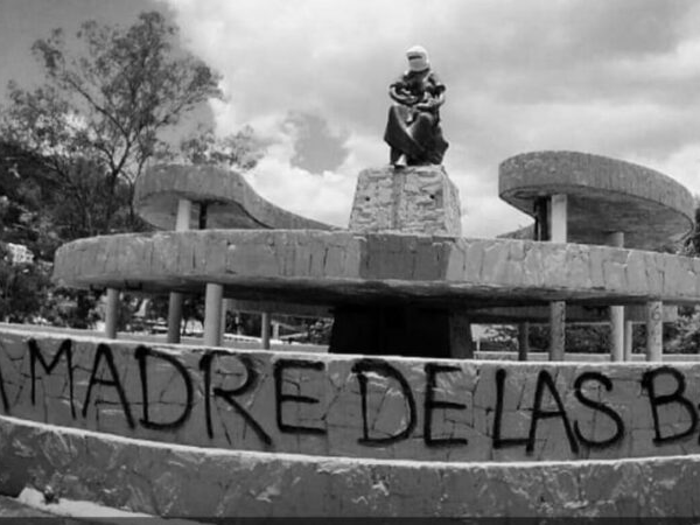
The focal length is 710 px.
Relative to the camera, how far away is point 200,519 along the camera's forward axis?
5.66m

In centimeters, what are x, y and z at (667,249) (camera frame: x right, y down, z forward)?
(1224, -52, 2666)

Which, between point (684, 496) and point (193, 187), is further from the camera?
point (193, 187)

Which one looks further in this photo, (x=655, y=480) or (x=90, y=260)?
(x=90, y=260)

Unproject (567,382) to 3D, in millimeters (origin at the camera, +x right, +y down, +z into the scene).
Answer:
(1806, 993, 5788)

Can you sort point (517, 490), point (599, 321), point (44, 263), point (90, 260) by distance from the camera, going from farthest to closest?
point (44, 263) > point (599, 321) > point (90, 260) > point (517, 490)

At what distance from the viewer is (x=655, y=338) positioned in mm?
12630

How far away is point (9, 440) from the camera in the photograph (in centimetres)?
674

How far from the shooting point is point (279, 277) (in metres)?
8.21

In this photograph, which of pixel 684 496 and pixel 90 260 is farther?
pixel 90 260

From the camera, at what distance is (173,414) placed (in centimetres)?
614

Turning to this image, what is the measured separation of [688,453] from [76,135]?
2573cm

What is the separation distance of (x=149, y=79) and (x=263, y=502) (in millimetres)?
24621

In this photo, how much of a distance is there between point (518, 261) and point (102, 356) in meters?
4.57

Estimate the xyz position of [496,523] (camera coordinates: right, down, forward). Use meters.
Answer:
(1.12, 2.00, 5.37)

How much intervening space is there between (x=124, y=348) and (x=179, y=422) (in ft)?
2.90

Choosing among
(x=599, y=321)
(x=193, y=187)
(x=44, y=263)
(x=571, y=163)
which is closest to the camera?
(x=571, y=163)

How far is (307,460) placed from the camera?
220 inches

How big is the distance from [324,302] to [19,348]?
6717mm

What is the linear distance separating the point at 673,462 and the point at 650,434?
0.28 metres

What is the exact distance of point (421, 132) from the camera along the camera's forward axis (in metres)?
11.1

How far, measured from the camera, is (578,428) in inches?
227

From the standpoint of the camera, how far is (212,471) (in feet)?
18.8
